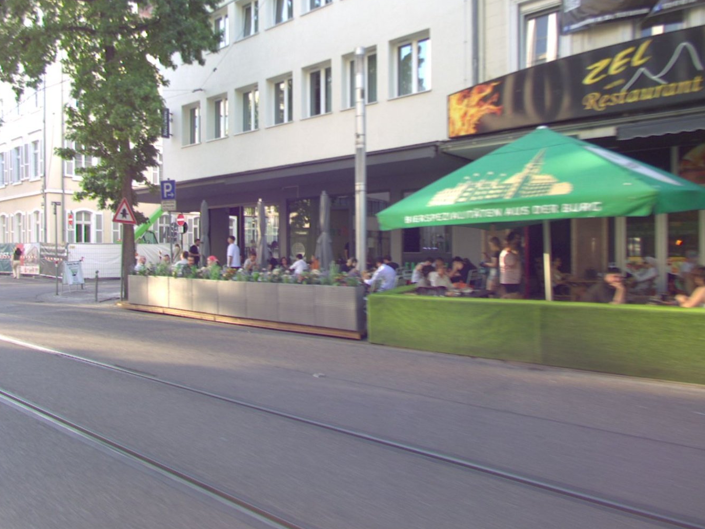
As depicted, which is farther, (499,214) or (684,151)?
(684,151)

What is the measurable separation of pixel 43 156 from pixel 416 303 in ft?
92.0

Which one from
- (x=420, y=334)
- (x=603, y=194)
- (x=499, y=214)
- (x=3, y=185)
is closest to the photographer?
(x=603, y=194)

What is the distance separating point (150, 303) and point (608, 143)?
35.4ft

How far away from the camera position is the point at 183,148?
20471 millimetres

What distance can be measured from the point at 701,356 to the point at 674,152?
6272 mm

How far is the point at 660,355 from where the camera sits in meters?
6.64

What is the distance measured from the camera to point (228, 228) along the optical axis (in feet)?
74.7

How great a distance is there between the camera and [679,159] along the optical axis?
11252 mm

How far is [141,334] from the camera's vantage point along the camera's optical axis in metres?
9.78

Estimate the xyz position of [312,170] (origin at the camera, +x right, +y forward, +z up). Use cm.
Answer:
(-107, 1361, 238)

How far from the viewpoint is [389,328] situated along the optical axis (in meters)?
8.75

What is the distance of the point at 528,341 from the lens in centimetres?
749

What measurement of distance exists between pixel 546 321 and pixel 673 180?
266cm

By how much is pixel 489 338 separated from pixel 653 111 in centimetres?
503

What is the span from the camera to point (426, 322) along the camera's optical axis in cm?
836

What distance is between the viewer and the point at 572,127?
32.6 ft

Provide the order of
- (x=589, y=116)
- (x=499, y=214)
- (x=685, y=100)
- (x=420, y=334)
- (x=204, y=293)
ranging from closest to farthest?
(x=499, y=214), (x=420, y=334), (x=685, y=100), (x=589, y=116), (x=204, y=293)

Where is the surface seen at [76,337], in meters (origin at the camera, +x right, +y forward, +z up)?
(-5.15, 9.33, -1.32)

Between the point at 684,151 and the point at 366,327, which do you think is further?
the point at 684,151

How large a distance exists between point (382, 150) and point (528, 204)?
8.25m

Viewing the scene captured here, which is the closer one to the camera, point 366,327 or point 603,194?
point 603,194

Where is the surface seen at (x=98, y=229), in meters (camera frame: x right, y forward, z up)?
(-15.51, 30.58, 2.07)
